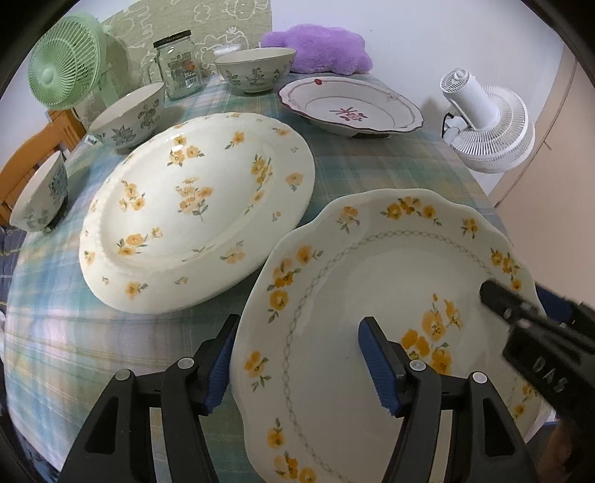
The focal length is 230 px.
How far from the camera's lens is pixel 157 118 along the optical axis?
0.704ft

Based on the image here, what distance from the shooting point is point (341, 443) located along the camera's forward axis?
3.52 inches

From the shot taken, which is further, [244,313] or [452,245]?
[452,245]

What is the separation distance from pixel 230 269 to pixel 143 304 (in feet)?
0.178

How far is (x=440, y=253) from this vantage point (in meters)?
0.138

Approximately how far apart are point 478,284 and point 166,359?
218mm

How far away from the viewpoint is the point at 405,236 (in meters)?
0.140

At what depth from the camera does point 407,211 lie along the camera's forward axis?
5.38 inches

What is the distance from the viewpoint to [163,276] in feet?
0.361

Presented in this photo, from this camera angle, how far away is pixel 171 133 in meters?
0.184

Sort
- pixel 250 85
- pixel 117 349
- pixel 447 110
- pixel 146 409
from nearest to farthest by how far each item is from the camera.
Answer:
pixel 146 409
pixel 117 349
pixel 250 85
pixel 447 110

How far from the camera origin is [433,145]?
22.6 centimetres

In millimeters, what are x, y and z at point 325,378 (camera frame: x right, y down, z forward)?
(13, 62, 107)

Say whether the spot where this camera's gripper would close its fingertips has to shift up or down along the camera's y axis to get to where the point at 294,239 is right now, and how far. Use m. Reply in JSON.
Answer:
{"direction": "up", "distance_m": 0.045}

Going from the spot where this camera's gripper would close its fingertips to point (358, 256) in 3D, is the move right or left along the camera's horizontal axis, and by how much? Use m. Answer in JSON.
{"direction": "right", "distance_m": 0.036}

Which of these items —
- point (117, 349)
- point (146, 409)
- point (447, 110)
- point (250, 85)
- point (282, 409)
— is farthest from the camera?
point (447, 110)

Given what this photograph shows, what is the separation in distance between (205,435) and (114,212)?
0.187 metres

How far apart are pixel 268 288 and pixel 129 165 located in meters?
0.195

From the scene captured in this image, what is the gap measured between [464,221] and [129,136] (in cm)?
35.8

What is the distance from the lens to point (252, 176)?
17.1 cm

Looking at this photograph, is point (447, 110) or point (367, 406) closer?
point (367, 406)

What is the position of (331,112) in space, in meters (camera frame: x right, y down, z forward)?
(0.039, -0.183, 0.240)

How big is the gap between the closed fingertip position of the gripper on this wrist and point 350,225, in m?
0.063

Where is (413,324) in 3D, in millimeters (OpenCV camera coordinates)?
(69, 40, 123)

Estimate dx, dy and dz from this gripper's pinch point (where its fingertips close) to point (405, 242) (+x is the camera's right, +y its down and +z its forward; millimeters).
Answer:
(71, -46, 9)

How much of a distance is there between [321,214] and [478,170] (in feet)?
1.877

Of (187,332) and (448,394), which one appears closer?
(448,394)
